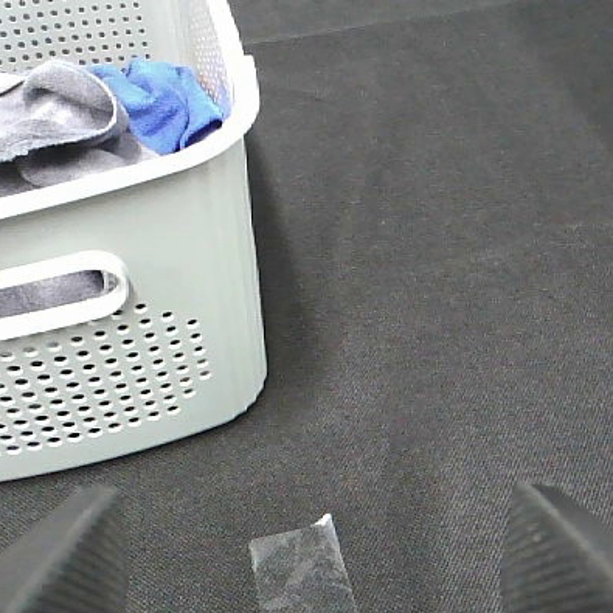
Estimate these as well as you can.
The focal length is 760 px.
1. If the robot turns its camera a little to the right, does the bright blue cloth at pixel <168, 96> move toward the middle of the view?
no
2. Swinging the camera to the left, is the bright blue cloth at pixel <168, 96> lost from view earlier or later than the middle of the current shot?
later
